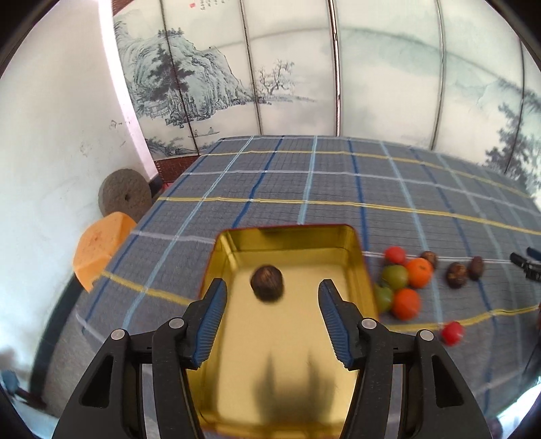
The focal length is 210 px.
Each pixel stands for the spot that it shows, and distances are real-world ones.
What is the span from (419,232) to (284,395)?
31.1cm

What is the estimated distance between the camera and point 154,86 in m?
1.000

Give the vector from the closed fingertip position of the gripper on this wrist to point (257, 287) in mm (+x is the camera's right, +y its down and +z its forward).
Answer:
(-16, 35, 109)

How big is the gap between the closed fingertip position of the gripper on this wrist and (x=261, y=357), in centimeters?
12.3

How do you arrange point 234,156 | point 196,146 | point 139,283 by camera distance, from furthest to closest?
1. point 196,146
2. point 234,156
3. point 139,283

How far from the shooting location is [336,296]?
0.094m

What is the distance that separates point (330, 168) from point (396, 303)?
338mm

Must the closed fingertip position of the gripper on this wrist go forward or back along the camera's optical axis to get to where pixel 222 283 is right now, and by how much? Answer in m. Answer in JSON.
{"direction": "back", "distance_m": 0.021}

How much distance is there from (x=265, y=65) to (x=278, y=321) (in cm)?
112.4

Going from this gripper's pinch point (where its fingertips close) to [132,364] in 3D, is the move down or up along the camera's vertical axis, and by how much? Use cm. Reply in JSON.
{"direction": "down", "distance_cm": 1.8}

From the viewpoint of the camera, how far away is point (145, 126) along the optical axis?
4.127ft

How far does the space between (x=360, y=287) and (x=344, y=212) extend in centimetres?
15.5

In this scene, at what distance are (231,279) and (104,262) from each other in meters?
0.615

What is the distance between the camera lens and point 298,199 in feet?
1.228

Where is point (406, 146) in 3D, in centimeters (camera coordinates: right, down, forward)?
(43.7, -26.5, 52.7)

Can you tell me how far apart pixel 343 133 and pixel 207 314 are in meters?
0.985

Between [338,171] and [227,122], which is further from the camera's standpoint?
[227,122]

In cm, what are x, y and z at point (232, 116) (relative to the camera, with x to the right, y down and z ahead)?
(-23.7, -68.2, 112.0)

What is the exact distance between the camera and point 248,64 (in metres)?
0.866

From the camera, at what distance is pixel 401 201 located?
1.124ft

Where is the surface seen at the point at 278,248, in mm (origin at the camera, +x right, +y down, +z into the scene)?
(11, 29, 294)

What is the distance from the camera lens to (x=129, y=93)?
1.039m

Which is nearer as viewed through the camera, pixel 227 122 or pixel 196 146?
pixel 227 122

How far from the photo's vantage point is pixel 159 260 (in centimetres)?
30.7

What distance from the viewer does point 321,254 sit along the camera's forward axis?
28.1 cm

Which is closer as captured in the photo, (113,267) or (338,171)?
(113,267)

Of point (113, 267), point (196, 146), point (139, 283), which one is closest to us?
point (139, 283)
